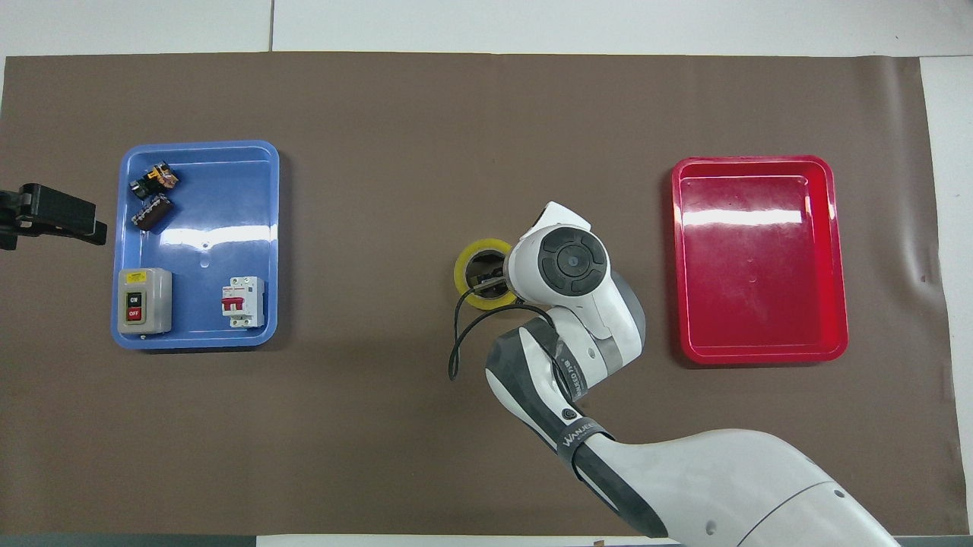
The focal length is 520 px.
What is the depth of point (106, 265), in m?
0.844
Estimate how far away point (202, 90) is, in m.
0.888
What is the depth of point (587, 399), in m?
0.838
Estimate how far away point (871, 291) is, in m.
0.850
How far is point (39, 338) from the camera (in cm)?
84.6
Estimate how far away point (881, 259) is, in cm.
85.3
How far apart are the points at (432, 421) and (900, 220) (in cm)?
84.2
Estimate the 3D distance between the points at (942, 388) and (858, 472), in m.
0.198
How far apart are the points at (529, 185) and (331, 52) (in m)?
0.411
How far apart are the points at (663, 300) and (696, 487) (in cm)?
49.3
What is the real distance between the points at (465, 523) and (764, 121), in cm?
82.3
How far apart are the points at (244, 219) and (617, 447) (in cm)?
70.1
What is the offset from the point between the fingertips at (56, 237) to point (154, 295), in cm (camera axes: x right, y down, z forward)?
-9.8, 6.9, 30.3
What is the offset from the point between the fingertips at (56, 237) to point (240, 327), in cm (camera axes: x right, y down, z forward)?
3.2, 12.1, 31.1
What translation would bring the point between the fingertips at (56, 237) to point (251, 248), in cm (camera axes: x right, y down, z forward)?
3.4, -0.7, 34.4
